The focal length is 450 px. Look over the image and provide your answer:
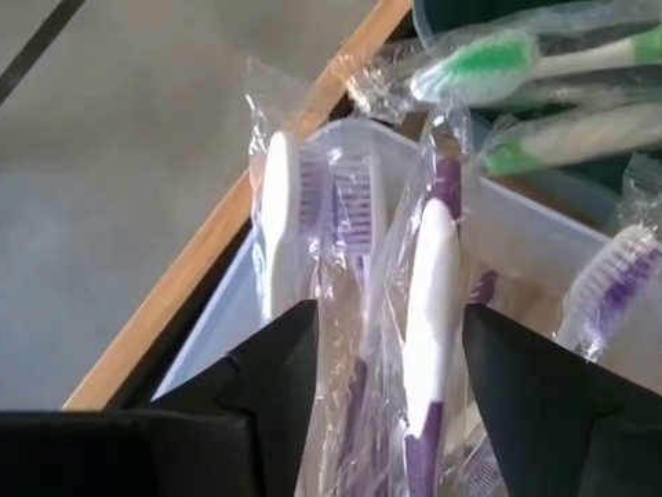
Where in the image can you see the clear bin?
(653, 325)

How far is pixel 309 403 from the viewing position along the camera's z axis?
3.68 inches

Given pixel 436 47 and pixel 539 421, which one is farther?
pixel 436 47

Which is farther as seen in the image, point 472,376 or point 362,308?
point 362,308

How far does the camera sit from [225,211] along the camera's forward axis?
192 millimetres

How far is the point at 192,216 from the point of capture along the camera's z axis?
1151 mm

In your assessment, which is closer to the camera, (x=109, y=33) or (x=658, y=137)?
(x=658, y=137)

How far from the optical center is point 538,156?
117mm

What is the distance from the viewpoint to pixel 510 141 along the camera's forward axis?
0.387 ft

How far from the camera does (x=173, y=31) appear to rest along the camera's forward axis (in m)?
1.284

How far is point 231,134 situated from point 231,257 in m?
1.050

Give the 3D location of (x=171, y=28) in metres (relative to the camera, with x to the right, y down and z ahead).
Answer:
(-0.451, -0.625, 1.287)

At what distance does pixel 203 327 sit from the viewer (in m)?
0.130

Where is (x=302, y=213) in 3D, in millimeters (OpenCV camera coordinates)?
(-8, -10, 124)

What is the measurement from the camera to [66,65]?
4.381ft

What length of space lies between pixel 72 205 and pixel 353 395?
1.315m

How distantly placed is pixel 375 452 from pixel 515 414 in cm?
6.6

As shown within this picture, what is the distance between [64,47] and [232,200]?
1.493 meters
